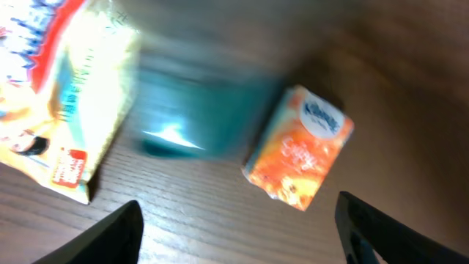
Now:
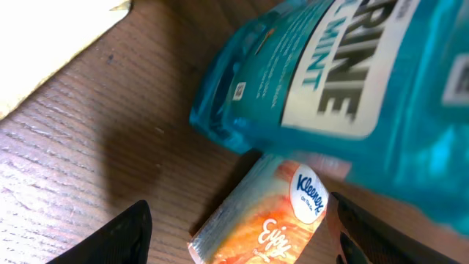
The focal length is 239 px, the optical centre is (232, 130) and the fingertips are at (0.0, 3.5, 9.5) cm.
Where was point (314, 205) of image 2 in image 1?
[328, 126]
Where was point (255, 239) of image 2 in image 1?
[280, 153]
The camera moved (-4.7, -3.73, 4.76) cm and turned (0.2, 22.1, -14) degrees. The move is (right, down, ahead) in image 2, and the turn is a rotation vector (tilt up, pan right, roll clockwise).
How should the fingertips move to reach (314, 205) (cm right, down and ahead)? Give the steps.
In image 1: (328, 126)
Lens distortion: small
Corrected for the turn = (328, 126) rotated by (-0.2, -22.1, 14) degrees = (230, 138)
Disparity in x = 230 - 314 = -84 px
Pixels from centre = 230 - 232 = -2 px
Depth = (focal length * move right - pixels from centre * move ahead) / disparity = (239 * (-4.7) - (-2) * 4.76) / (-84) = (-1123.3 - (-9.52)) / (-84) = -1113.78 / (-84) = 13.3 cm
Right of the camera = (x - centre x) * depth / focal length = (314 - 232) * 13.3 / 239 = 4.6 cm
Down from the camera = (y - centre y) * depth / focal length = (205 - 130) * 13.3 / 239 = 4.2 cm
Offset = (right, down, depth) - fingertips = (4.6, 4.2, 13.3) - (0.0, 3.5, 9.5) = (4.6, 0.7, 3.8) cm
Between the fingers? no
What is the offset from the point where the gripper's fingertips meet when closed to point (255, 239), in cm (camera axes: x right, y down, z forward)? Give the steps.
In image 1: (280, 153)
Lens distortion: small
Corrected for the turn = (280, 153) rotated by (-0.2, -22.1, 14) degrees = (180, 153)
Disparity in y = 153 - 239 = -86 px
Pixels from centre = 153 - 130 = 23 px
Depth = (focal length * move down - pixels from centre * move ahead) / disparity = (239 * (-3.73) - 23 * 4.76) / (-86) = (-891.47 - 109.48) / (-86) = -1000.95 / (-86) = 11.6 cm
Right of the camera = (x - centre x) * depth / focal length = (255 - 232) * 11.6 / 239 = 1.1 cm
Down from the camera = (y - centre y) * depth / focal length = (239 - 130) * 11.6 / 239 = 5.3 cm
Offset = (right, down, depth) - fingertips = (1.1, 5.3, 11.6) - (0.0, 3.5, 9.5) = (1.1, 1.8, 2.1) cm
Between the fingers? no
